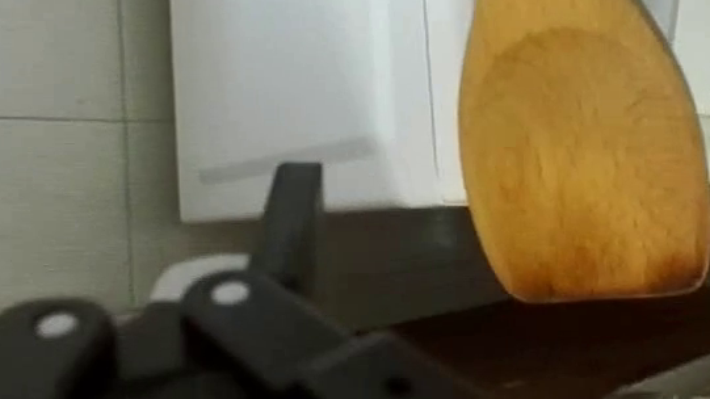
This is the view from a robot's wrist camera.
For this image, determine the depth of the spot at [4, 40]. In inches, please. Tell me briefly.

In this image, the depth of the spot at [4, 40] is roughly 20.2 in.

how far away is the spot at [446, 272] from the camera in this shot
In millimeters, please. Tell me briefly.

The spot at [446, 272] lies at roughly 744 mm from the camera.

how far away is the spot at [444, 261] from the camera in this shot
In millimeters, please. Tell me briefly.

Relative to the camera, the spot at [444, 261] sits at a depth of 743 mm.

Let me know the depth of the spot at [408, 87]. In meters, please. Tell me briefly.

In this image, the depth of the spot at [408, 87] is roughly 0.339 m.

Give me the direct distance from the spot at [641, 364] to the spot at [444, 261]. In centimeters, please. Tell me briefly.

The spot at [641, 364] and the spot at [444, 261] sit about 29.4 cm from each other.

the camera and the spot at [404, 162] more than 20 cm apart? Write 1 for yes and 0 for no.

1

